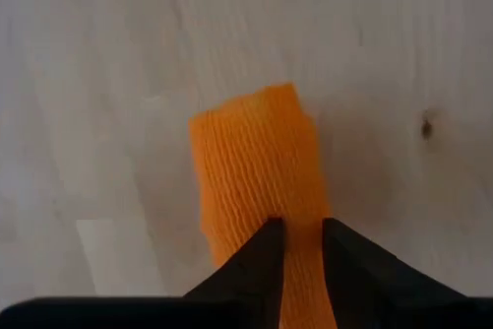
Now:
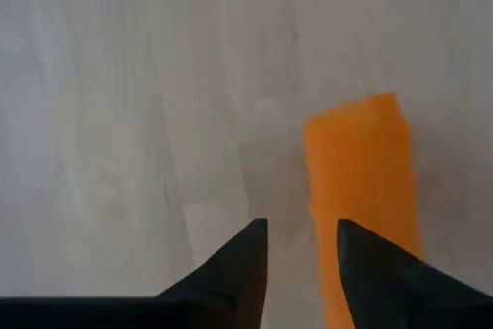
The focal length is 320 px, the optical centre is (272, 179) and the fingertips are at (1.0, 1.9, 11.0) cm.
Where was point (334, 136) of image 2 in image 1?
[220, 138]
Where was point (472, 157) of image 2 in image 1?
[387, 157]
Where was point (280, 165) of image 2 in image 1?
[173, 173]
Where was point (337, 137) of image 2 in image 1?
[224, 139]
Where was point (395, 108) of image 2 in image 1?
[293, 102]
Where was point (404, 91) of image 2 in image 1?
[309, 80]
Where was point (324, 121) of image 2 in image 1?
[206, 122]
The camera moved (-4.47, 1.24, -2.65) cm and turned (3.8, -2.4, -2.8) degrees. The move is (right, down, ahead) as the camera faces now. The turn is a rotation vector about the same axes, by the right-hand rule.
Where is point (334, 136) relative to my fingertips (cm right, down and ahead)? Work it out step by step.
Same point in image 1: (220, 138)
Lens distortion: small
With the camera's turn undone = (220, 138) rotated by (-3.8, 2.4, 2.8) degrees = (235, 157)
Shift in x = 235 - 334 = -99 px
Pixels from centre = 235 - 272 = -37 px
Depth = (focal length * move right - pixels from centre * move ahead) / shift = (320 * (-4.47) - (-37) * (-2.65)) / (-99) = (-1430.4 - 98.05) / (-99) = -1528.45 / (-99) = 15.4 cm
Right of the camera = (x - centre x) * depth / focal length = (334 - 272) * 15.4 / 320 = 3.0 cm
Down from the camera = (y - centre y) * depth / focal length = (136 - 179) * 15.4 / 320 = -2.1 cm
Offset = (right, down, depth) - fingertips = (3.0, -2.1, 15.4) - (1.0, 1.9, 11.0) = (2.0, -4.0, 4.4) cm
Would the fingertips close on that exact spot? no
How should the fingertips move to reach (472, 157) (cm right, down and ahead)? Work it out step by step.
Same point in image 1: (387, 157)
Lens distortion: small
With the camera's turn undone = (387, 157) rotated by (-3.8, 2.4, 2.8) degrees = (403, 184)
Shift in x = 403 - 472 = -69 px
Pixels from centre = 403 - 272 = 131 px
Depth = (focal length * move right - pixels from centre * move ahead) / shift = (320 * (-4.47) - 131 * (-2.65)) / (-69) = (-1430.4 - (-347.15)) / (-69) = -1083.25 / (-69) = 15.7 cm
Right of the camera = (x - centre x) * depth / focal length = (472 - 272) * 15.7 / 320 = 9.8 cm
Down from the camera = (y - centre y) * depth / focal length = (157 - 179) * 15.7 / 320 = -1.1 cm
Offset = (right, down, depth) - fingertips = (9.8, -1.1, 15.7) - (1.0, 1.9, 11.0) = (8.8, -3.0, 4.7) cm
Would the fingertips close on that exact spot? no
